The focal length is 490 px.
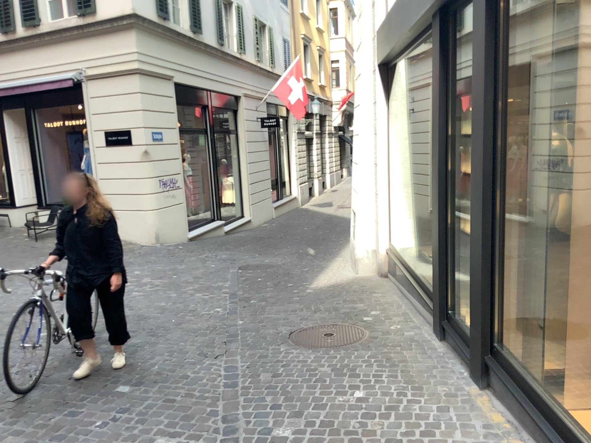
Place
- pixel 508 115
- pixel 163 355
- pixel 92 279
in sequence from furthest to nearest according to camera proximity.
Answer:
pixel 163 355 > pixel 92 279 > pixel 508 115

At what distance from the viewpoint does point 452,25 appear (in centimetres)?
379

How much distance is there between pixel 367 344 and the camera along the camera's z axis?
4285mm

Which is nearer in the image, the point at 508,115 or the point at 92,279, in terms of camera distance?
the point at 508,115

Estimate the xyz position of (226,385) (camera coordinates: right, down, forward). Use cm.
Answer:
(-47, 121, 361)

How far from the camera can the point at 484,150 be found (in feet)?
9.74

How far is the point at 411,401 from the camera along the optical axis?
3.08 metres

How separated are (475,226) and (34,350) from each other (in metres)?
3.77

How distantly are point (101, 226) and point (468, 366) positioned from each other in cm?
289

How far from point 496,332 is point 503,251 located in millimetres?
522

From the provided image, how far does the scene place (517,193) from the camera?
3.11 meters

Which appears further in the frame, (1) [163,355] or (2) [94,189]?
(1) [163,355]

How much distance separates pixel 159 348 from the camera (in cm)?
444

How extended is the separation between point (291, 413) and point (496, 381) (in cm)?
131

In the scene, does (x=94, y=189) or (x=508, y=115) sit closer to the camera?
(x=508, y=115)

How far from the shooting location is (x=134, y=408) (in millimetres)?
3258

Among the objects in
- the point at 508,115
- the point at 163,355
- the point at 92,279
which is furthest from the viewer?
the point at 163,355

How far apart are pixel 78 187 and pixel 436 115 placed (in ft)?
9.54

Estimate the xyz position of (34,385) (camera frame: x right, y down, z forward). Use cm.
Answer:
(-190, 121, 362)

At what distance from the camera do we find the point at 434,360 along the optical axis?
12.4ft

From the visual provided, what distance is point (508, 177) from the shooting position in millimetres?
3053

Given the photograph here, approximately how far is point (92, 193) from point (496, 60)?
3.00 metres

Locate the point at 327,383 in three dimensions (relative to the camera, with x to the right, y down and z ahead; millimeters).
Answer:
(268, 1156, 3500)
